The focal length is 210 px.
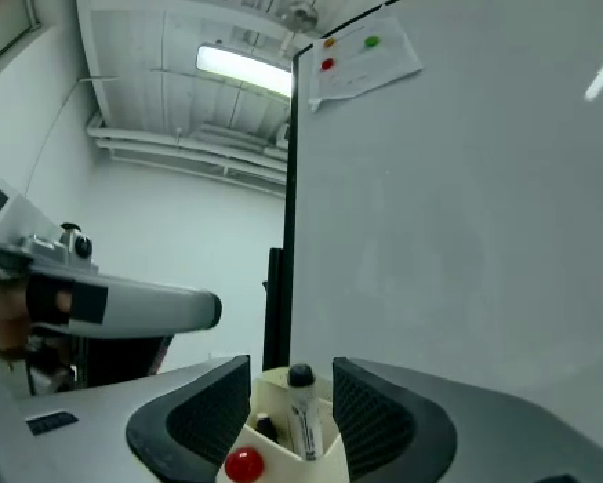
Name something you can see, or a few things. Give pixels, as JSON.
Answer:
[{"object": "red knob", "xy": [246, 465]}, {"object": "marker", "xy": [307, 424]}]

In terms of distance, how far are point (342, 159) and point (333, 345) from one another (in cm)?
24.2

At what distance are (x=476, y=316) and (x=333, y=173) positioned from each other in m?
0.238

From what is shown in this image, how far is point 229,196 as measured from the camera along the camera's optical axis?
8.018ft

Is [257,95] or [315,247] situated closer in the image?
[315,247]

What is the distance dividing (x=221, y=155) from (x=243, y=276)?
1362 mm

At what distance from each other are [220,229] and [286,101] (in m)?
1.519

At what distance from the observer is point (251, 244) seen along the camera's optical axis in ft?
7.960

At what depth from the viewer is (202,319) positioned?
105mm

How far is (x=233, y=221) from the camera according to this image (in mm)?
2390

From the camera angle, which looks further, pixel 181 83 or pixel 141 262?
pixel 141 262

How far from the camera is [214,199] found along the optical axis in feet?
7.696

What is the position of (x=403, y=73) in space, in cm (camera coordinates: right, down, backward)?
(15.5, -25.0, -25.2)

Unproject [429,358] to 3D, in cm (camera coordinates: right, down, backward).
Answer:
(11.8, 10.4, -15.9)

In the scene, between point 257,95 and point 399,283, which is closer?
point 399,283

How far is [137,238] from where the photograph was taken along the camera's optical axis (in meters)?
1.838

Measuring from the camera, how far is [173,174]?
85.67 inches

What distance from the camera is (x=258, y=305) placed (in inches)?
89.78
